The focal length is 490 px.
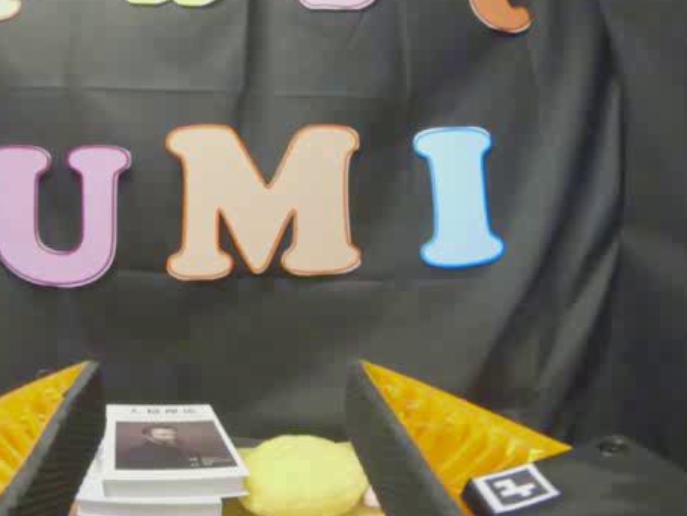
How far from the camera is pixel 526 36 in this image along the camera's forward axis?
1105 mm

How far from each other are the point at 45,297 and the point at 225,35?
74.0 centimetres

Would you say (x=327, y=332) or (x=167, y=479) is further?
(x=327, y=332)

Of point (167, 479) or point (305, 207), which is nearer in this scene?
point (167, 479)

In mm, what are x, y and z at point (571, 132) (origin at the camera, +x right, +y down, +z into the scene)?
(565, -313, 1071)

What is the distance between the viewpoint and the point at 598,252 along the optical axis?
109.8cm

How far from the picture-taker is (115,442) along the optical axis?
0.552m

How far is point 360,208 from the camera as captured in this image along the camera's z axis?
988 mm

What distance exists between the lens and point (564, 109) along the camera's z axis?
1.084 m

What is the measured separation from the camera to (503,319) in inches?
40.59

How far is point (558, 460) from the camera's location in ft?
0.296

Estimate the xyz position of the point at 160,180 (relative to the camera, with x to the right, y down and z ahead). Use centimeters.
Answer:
(-35.3, -16.8, 90.0)

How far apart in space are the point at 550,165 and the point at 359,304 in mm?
571

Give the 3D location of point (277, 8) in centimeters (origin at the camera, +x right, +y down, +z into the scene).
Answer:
(-12.6, -63.2, 96.2)

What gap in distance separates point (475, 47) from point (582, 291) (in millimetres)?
710

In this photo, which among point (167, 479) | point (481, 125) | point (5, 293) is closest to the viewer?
point (167, 479)

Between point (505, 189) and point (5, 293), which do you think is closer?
point (5, 293)

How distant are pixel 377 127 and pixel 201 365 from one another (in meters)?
0.657

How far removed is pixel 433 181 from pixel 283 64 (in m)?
0.425

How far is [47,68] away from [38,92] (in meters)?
0.069

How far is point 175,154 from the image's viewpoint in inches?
35.73

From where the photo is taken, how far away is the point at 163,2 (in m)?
0.902

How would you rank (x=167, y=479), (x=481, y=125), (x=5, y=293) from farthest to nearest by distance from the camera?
(x=481, y=125) > (x=5, y=293) > (x=167, y=479)
